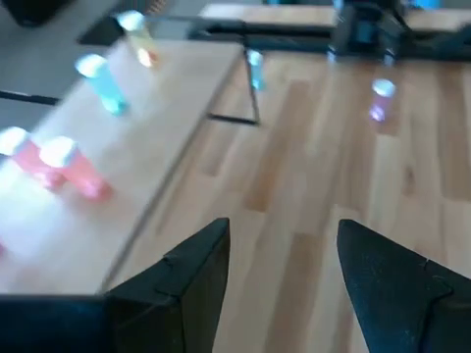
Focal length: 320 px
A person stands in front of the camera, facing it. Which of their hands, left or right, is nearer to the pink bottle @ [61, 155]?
right
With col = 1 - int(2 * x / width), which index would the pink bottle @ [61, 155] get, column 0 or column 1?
column 1
